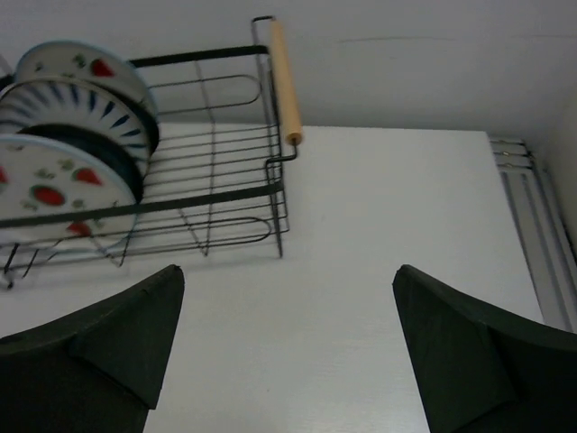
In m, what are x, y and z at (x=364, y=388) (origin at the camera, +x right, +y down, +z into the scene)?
(0.075, 0.180, 0.379)

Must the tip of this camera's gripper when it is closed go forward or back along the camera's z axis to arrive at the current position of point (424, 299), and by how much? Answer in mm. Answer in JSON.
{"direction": "back", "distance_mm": 31}

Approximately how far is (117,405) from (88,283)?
45.8 cm

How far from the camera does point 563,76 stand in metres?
0.550

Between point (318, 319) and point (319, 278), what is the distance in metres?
0.056

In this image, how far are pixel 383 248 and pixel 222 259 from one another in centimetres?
22.1

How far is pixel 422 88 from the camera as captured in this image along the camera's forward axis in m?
0.607

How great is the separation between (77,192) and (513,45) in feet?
2.133

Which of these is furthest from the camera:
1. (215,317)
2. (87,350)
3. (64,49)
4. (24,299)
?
(64,49)

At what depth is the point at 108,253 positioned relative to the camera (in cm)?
50.9

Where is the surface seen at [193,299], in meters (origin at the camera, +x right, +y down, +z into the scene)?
(-0.131, 0.102, 0.456)

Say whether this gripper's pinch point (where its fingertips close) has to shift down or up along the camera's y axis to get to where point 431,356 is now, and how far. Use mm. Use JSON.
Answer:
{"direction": "down", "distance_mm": 22}

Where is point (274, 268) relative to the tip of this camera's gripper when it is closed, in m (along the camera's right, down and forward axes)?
(-0.025, 0.042, 0.327)

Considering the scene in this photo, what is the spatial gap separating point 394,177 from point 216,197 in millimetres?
309

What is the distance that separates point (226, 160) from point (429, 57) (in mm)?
369

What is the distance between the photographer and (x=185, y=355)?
0.414 m

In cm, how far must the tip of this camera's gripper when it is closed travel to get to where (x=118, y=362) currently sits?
7.3

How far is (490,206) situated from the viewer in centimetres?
51.1

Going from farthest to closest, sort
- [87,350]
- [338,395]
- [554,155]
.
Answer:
[554,155]
[338,395]
[87,350]

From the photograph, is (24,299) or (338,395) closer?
(338,395)

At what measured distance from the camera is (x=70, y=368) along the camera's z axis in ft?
0.235

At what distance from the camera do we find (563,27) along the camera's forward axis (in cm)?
49.7

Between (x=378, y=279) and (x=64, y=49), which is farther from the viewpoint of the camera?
(x=64, y=49)

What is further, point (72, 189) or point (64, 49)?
point (64, 49)

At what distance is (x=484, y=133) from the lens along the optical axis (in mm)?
605

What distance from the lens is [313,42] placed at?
22.48 inches

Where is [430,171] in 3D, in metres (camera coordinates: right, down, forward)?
(0.214, -0.078, 0.560)
